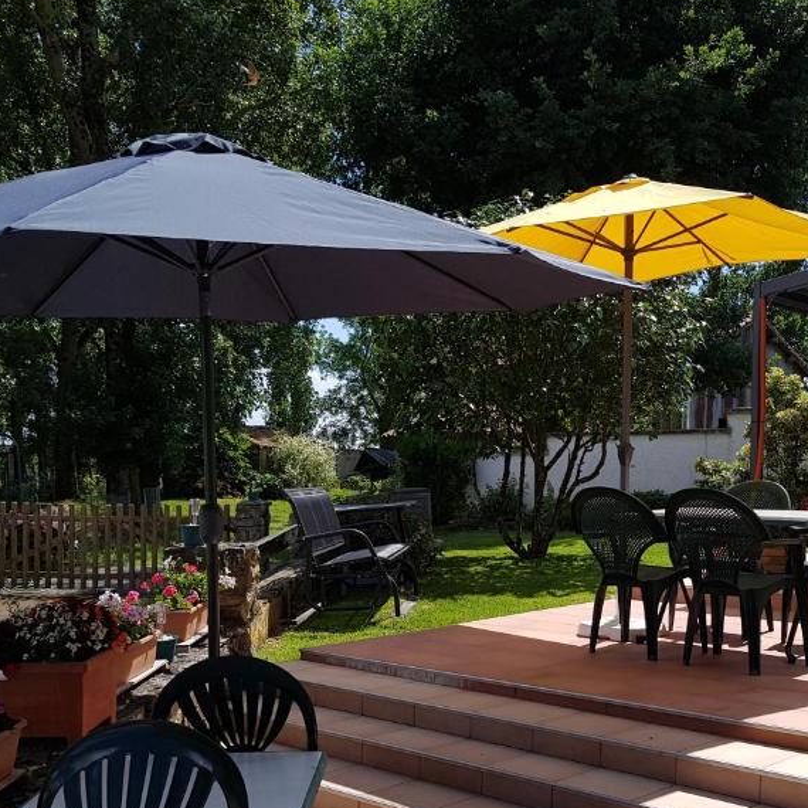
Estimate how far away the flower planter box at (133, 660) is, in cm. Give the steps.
Edges: (155, 636), (116, 683)
Actual span ≈ 25.6 cm
Span in the image = √((155 − 116)² + (683 − 636)²) = 61 px
Focal length ≈ 1010 px
Depth = focal length × actual span / span in the image = 1010 × 25.6 / 61 = 423.9 cm
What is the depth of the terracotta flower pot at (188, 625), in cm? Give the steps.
Edges: (163, 623), (206, 623)
Actual span ≈ 26.8 cm
Span in the image = 206 − 163 = 43 px
Depth = focal length × actual span / span in the image = 1010 × 26.8 / 43 = 629.5 cm
